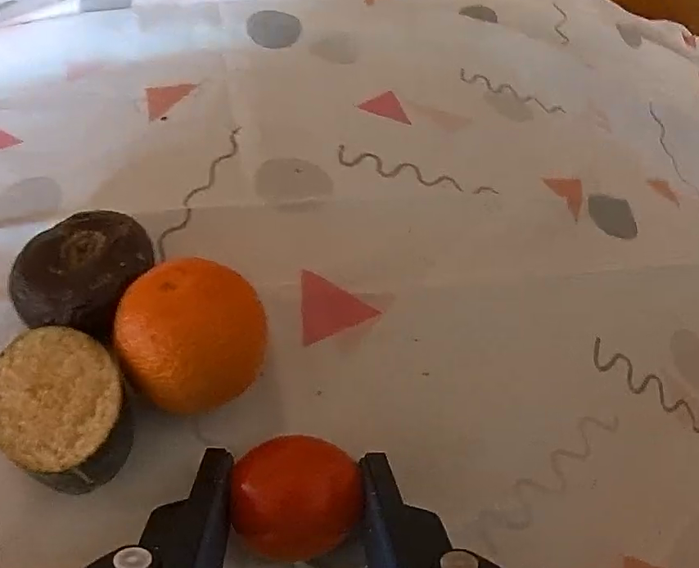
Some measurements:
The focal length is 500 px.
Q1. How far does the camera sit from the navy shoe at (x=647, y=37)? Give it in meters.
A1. This image doesn't seem to have a navy shoe in it.

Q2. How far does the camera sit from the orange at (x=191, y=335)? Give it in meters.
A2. The depth is 0.109 metres.

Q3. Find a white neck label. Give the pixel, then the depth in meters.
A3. This image doesn't seem to have a white neck label in it.

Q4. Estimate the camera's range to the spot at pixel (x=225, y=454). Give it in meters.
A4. Depth: 0.108 metres.

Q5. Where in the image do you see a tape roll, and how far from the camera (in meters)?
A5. I don't see the tape roll anywhere in the frame.

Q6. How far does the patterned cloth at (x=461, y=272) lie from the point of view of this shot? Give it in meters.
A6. Approximately 0.176 metres.

